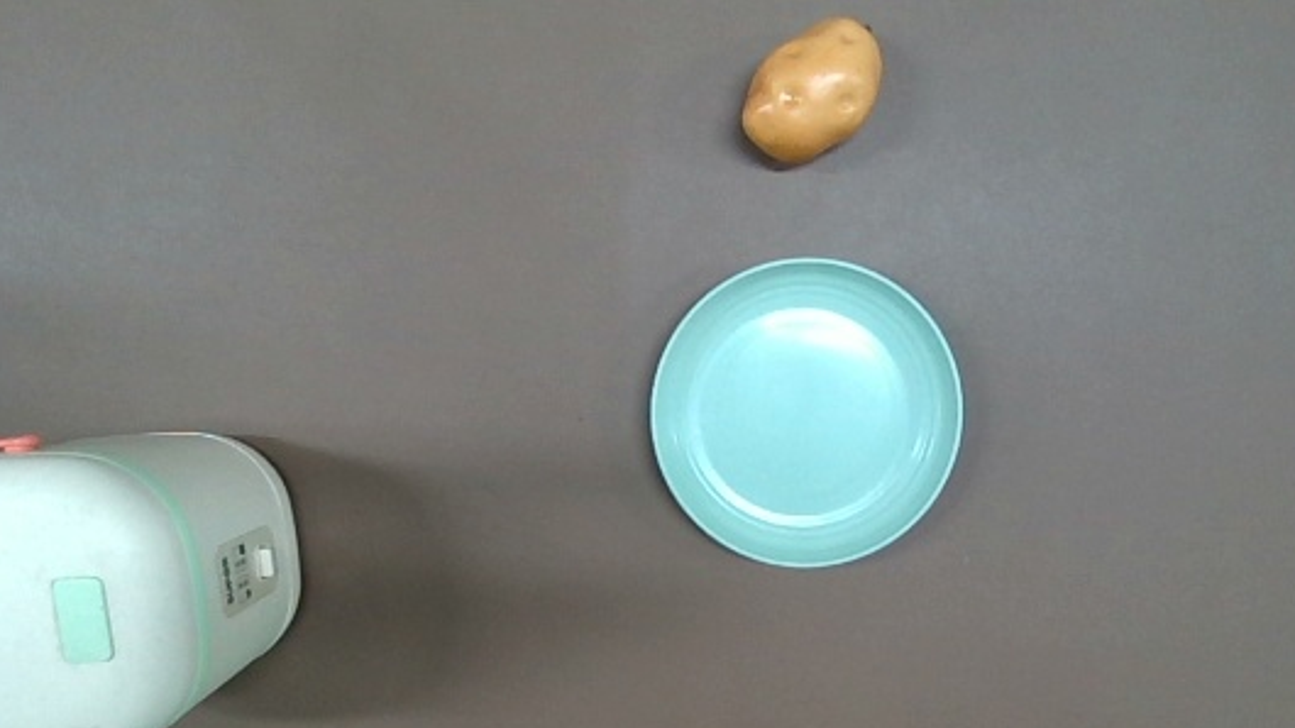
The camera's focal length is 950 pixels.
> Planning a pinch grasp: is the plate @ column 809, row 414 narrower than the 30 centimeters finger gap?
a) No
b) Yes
b
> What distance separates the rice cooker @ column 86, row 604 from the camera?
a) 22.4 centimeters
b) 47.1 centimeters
b
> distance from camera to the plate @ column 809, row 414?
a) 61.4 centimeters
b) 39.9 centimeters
a
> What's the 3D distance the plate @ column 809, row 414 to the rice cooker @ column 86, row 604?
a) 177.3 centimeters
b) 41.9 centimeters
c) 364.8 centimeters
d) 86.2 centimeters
b
